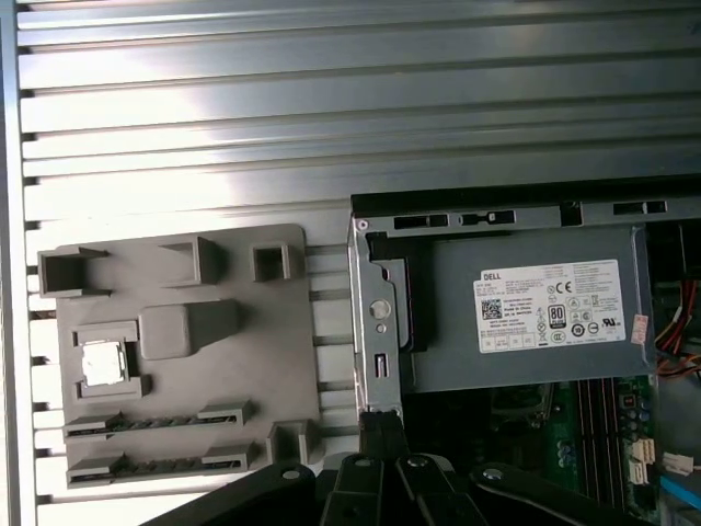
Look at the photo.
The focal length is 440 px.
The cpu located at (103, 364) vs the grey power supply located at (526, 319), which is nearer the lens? The grey power supply is nearer the lens.
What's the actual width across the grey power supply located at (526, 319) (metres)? I'd estimate 0.078 m.
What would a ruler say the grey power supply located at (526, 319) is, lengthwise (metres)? It comes to about 0.114 m.
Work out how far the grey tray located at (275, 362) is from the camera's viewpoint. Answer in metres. Maybe 0.373 m.
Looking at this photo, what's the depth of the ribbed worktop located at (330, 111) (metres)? 0.388 m.
